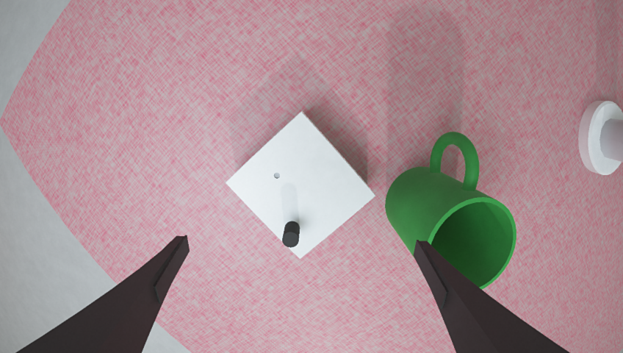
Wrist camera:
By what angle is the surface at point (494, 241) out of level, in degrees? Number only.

90

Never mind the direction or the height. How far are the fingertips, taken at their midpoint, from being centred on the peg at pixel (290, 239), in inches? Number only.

1.4

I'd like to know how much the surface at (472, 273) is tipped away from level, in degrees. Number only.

90

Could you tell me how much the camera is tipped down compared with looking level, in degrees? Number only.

78

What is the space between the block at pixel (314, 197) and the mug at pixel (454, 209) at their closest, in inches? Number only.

0.8

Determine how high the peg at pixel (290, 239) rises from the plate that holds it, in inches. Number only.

1.0

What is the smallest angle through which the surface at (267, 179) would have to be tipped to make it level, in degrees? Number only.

0

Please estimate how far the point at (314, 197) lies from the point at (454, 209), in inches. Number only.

4.3

